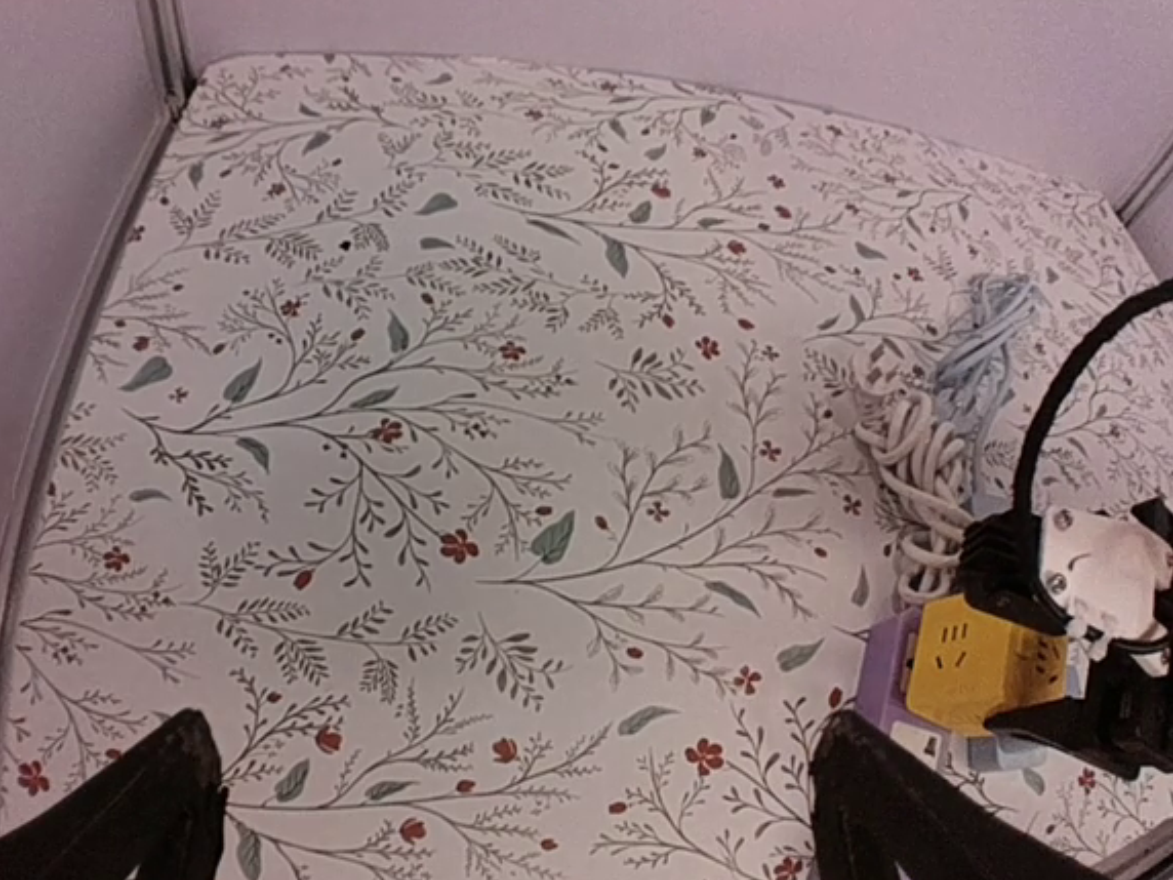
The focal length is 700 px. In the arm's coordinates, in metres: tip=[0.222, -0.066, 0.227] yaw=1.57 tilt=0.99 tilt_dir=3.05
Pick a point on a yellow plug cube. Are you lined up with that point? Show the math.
Yellow plug cube: pixel (983, 665)
Spot straight below the gripper: (448, 781)
Error right in the image ≈ 0.229 m
Error up in the image ≈ 0.029 m
Image right, in the arm's axes = (cos(yaw), sin(yaw)) = (cos(1.57), sin(1.57)) = (0.001, 1.000)
Image up, in the arm's axes = (-sin(yaw), cos(yaw)) = (-1.000, 0.001)
Move = error right · image right + error up · image up = 0.229 · (0.001, 1.000) + 0.029 · (-1.000, 0.001) = (-0.029, 0.229) m
Target = tip + move = (0.222, -0.066) + (-0.029, 0.229) = (0.193, 0.163) m
Length of the move = √((-0.029)² + 0.229²) = 0.231 m
Lined up (within 0.02 m)? 0.231 ≥ 0.02, so no
